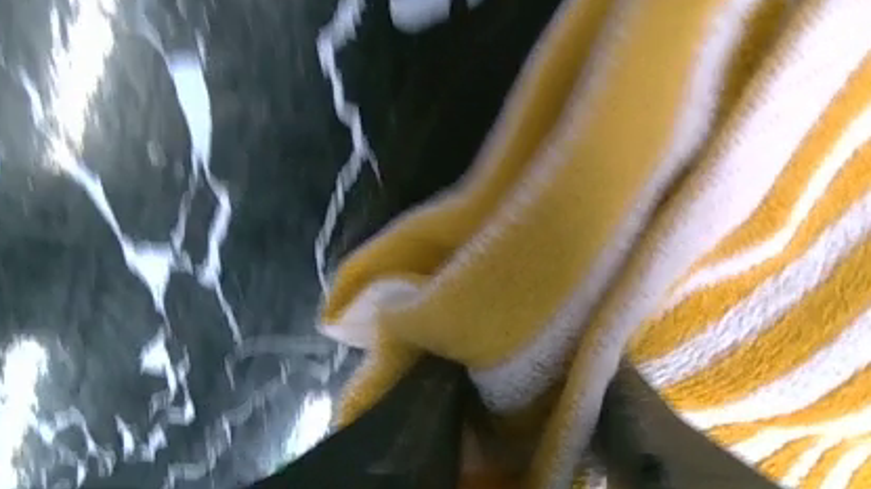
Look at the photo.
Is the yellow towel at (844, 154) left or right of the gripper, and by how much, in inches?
Probably 2.0 in right.
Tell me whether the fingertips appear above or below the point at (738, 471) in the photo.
In the photo, the fingertips are above the point at (738, 471).
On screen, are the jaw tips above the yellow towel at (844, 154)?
No.
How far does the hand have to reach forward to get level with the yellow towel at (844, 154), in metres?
Estimated 0.017 m.
